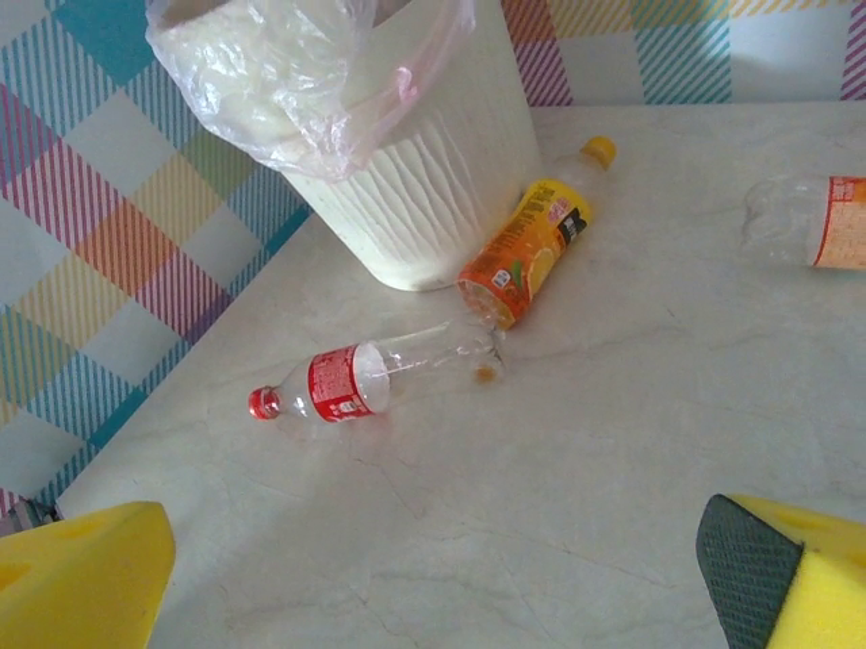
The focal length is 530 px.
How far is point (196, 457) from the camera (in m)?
0.542
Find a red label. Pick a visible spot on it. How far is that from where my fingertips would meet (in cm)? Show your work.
Where the fingertips would meet: pixel (435, 526), depth ≈ 9.3 cm
Red label: pixel (334, 395), depth ≈ 43.4 cm
Ahead = object depth - fingertip depth = 43.4 - 9.3 = 34.1 cm
Right of the fingertips ≈ -7.6 cm
Down from the fingertips ≈ 2.1 cm
Total distance = √(ahead² + right² + down²) = √(34.1² + (-7.6)² + 2.1²) = 35.0 cm
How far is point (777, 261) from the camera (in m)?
0.389
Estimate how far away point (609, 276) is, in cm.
45.0
